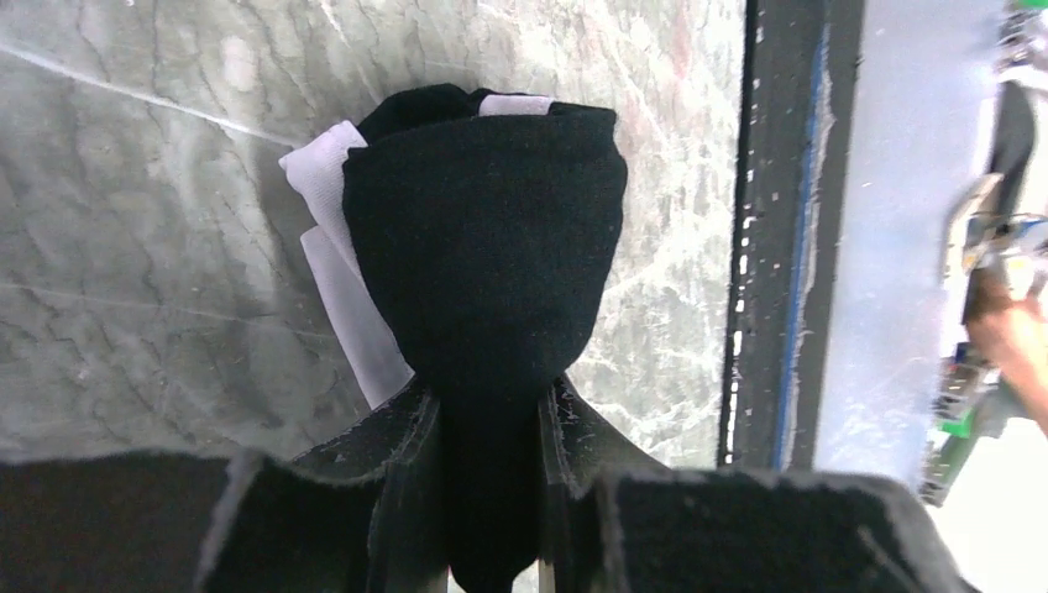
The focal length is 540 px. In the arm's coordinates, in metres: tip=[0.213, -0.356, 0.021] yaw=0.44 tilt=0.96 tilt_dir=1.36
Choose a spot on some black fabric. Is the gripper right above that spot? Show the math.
Black fabric: pixel (482, 204)
Where the gripper would land: (469, 350)
Error right in the image ≈ -0.027 m, ignoring height (the point only appears right of the landing spot because of the viewpoint)
Error up in the image ≈ 0.043 m
Image right, in the arm's axes = (cos(yaw), sin(yaw)) = (cos(0.44), sin(0.44)) = (0.905, 0.426)
Image up, in the arm's axes = (-sin(yaw), cos(yaw)) = (-0.426, 0.905)
Move = error right × image right + error up × image up = -0.027 × (0.905, 0.426) + 0.043 × (-0.426, 0.905) = (-0.043, 0.027) m
Goal = tip + move = (0.213, -0.356) + (-0.043, 0.027) = (0.170, -0.329) m
Distance to move = √((-0.043)² + 0.027²) = 0.051 m
Lined up (within 0.02 m)? 0.051 ≥ 0.02, so no
